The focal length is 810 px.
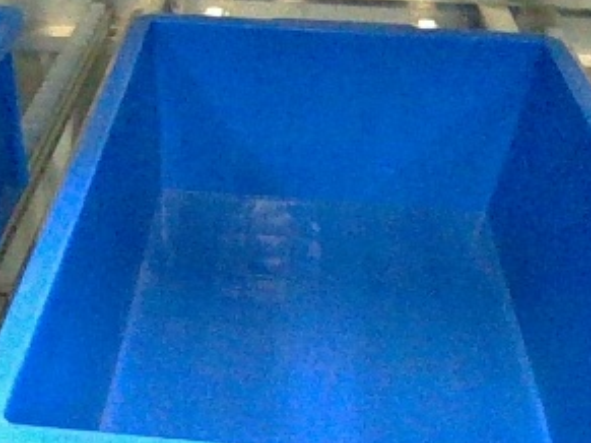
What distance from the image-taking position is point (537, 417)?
0.588m

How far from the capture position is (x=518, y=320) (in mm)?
671

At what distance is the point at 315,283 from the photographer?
0.699 meters

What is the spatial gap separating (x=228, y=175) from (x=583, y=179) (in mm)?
330

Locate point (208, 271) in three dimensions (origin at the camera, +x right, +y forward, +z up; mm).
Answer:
(-76, 701, -43)

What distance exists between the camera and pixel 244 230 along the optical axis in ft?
2.505

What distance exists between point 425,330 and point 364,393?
0.091 metres

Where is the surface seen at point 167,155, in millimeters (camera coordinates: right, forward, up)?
(-124, 787, 63)

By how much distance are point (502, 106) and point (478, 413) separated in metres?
0.291

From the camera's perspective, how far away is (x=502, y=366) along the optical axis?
0.631 meters

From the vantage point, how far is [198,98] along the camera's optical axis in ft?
2.485

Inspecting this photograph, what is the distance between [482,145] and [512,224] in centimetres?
8.6

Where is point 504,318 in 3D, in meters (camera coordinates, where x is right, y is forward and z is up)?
(0.168, 0.682, -0.080)

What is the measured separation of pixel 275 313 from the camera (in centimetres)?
66.0

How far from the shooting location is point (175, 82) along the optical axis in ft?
2.460

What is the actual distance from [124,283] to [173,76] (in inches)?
8.63

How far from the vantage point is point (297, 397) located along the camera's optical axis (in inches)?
23.00
